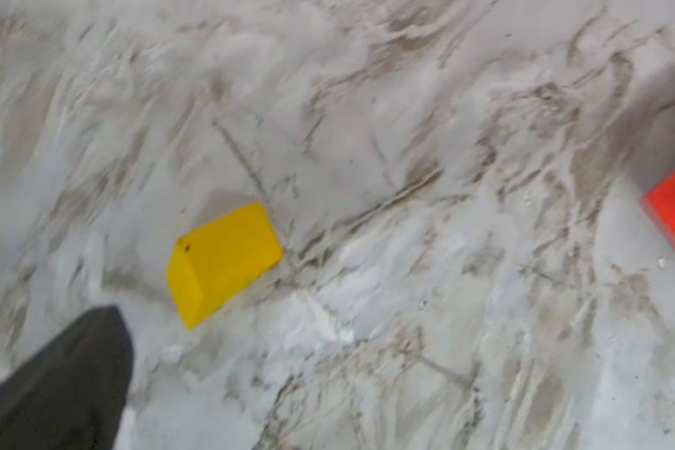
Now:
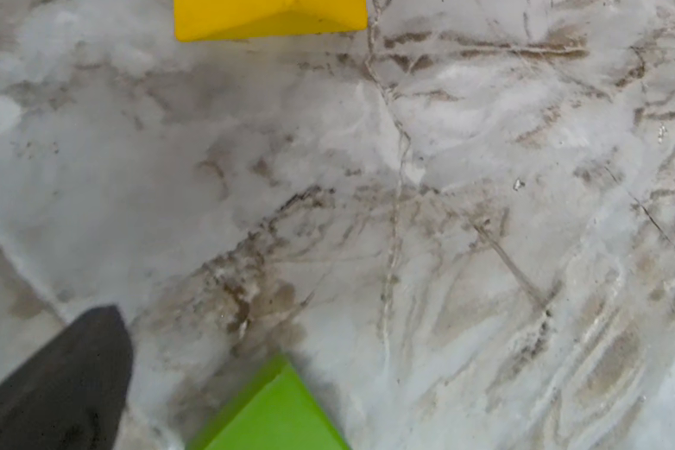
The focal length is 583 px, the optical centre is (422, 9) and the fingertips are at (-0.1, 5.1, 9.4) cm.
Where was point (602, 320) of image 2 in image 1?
[522, 376]
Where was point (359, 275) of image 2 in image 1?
[336, 421]
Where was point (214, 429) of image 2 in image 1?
out of view
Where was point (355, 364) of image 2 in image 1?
out of view
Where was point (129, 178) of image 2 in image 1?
[194, 423]
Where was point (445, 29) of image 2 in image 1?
[333, 222]
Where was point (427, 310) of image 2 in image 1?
[387, 426]
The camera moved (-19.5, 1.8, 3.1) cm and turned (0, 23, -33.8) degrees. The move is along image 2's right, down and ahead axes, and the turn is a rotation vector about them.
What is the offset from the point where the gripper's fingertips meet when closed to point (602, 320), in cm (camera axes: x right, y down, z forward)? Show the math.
Same point in image 1: (522, 376)
Lens distortion: small
Without the rotation = (522, 376) rotated by (0, -23, 33.8) degrees = (53, 330)
Shift in x = 53 - 602 = -549 px
Pixels from centre = 53 - 422 = -369 px
Depth = (focal length · move right - pixels from centre · move ahead) / shift = (583 · (-19.5) - (-369) · 3.1) / (-549) = (-11368.5 - (-1143.9)) / (-549) = -10224.6 / (-549) = 18.6 cm
Right of the camera ≈ 5.7 cm
Down from the camera ≈ 9.2 cm
Offset = (right, down, depth) - fingertips = (5.7, 9.2, 18.6) - (-0.1, 5.1, 9.4) = (5.8, 4.1, 9.2) cm
If I closed now, would that point be between the fingertips? no
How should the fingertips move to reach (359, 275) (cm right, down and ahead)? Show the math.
Same point in image 1: (336, 421)
Lens distortion: small
Without the rotation = (336, 421) rotated by (0, -23, 33.8) degrees = (-216, 302)
Shift in x = -216 - 359 = -575 px
Pixels from centre = -216 - 422 = -638 px
Depth = (focal length · move right - pixels from centre · move ahead) / shift = (583 · (-19.5) - (-638) · 3.1) / (-575) = (-11368.5 - (-1977.8)) / (-575) = -9390.7 / (-575) = 16.3 cm
Right of the camera ≈ -1.8 cm
Down from the camera ≈ 6.9 cm
Offset = (right, down, depth) - fingertips = (-1.8, 6.9, 16.3) - (-0.1, 5.1, 9.4) = (-1.7, 1.8, 6.9) cm
If I closed now, would that point be between the fingertips? no
